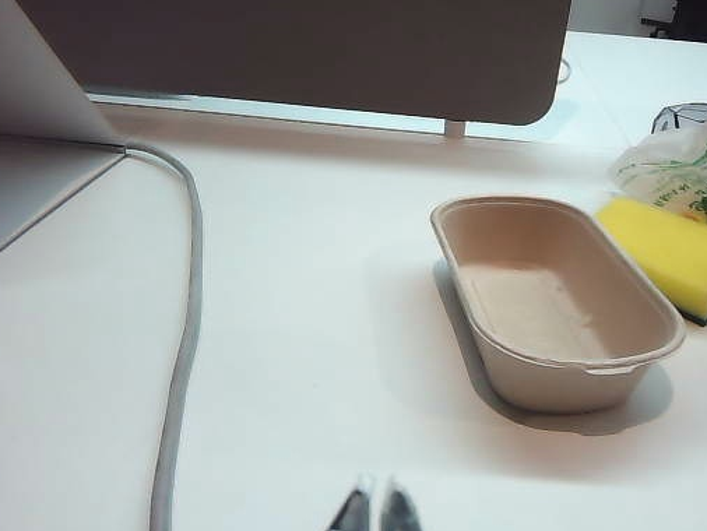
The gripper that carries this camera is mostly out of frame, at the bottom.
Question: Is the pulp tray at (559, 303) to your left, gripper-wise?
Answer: No.

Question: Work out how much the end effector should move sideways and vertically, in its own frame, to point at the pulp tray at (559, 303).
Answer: 9.2 cm to the right / 11.0 cm down.

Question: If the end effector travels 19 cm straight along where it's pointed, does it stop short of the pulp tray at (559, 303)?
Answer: Yes.

